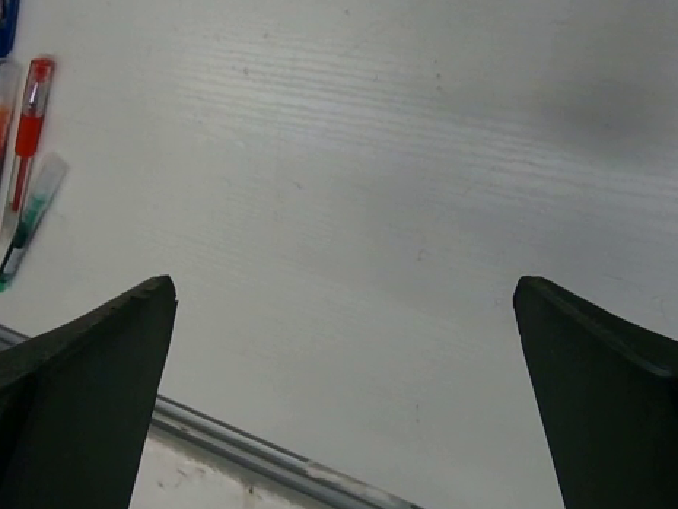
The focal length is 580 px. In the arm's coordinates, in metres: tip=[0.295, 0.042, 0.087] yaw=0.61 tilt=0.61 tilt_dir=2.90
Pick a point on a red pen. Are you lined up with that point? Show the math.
Red pen: at (28, 127)
Where the gripper would land if it went straight down: (448, 171)
Error right in the image ≈ -0.241 m
Error up in the image ≈ -0.004 m
Image right, in the arm's axes = (cos(yaw), sin(yaw)) = (cos(0.61), sin(0.61)) = (0.820, 0.573)
Image up, in the arm's axes = (-sin(yaw), cos(yaw)) = (-0.573, 0.820)
Move = error right × image right + error up × image up = -0.241 × (0.820, 0.573) + (-0.004) × (-0.573, 0.820) = (-0.195, -0.141) m
Goal = tip + move = (0.295, 0.042) + (-0.195, -0.141) = (0.100, -0.099) m
Length of the move = √((-0.195)² + (-0.141)²) = 0.241 m
Lined up (within 0.02 m)? 0.241 ≥ 0.02, so no
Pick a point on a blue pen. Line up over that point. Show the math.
Blue pen: at (0, 10)
Where the gripper would land if it went straight down: (448, 171)
Error right in the image ≈ -0.241 m
Error up in the image ≈ 0.059 m
Image right, in the arm's axes = (cos(yaw), sin(yaw)) = (cos(0.61), sin(0.61)) = (0.820, 0.573)
Image up, in the arm's axes = (-sin(yaw), cos(yaw)) = (-0.573, 0.820)
Move = error right × image right + error up × image up = -0.241 × (0.820, 0.573) + 0.059 × (-0.573, 0.820) = (-0.231, -0.090) m
Goal = tip + move = (0.295, 0.042) + (-0.231, -0.090) = (0.064, -0.048) m
Length of the move = √((-0.231)² + (-0.090)²) = 0.248 m
Already lined up (within 0.02 m)? 0.248 ≥ 0.02, so no
